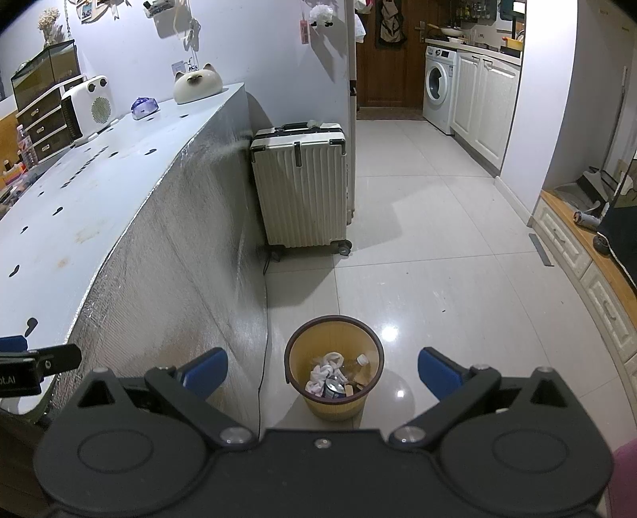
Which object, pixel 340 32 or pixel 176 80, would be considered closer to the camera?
pixel 176 80

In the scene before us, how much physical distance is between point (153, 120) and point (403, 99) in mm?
2884

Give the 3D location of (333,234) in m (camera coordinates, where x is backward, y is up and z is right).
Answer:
(-1.248, 0.182, 0.032)

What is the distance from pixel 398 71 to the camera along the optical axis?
8.296ft

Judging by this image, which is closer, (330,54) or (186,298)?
(186,298)

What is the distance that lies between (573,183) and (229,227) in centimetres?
177.2

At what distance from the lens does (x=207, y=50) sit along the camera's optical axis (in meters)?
0.817

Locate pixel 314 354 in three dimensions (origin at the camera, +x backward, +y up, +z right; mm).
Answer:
(-837, -221, -32)

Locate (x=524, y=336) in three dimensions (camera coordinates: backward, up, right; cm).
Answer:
(-97.0, -23.5, 78.5)

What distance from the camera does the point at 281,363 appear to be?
38.74 inches

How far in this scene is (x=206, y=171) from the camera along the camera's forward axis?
567mm

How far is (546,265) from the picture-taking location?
3.968ft

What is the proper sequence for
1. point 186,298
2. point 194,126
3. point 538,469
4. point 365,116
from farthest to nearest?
point 365,116, point 194,126, point 186,298, point 538,469

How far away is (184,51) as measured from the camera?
0.800 metres

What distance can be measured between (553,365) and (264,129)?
1.473 meters

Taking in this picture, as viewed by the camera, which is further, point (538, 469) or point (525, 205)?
point (525, 205)

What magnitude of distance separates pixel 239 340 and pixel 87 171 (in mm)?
576

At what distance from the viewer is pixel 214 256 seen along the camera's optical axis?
605 millimetres

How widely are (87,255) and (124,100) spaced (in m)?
1.128

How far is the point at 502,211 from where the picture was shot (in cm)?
152.3

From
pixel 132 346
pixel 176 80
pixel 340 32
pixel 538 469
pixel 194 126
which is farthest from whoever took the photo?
pixel 340 32

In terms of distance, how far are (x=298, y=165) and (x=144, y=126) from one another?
54.9 centimetres

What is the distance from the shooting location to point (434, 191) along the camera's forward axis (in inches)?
65.92
